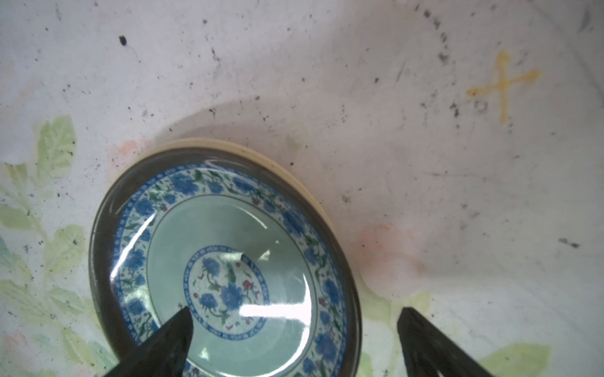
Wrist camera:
Hey, is the hand aimed at the blue patterned plate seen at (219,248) to within about 2 centimetres? True or false?
false
What is the projected distance from the fingertips to the blue patterned plate along the approach direction in centimeters? Roughly is fine. Say it as you would aloud.
three centimetres
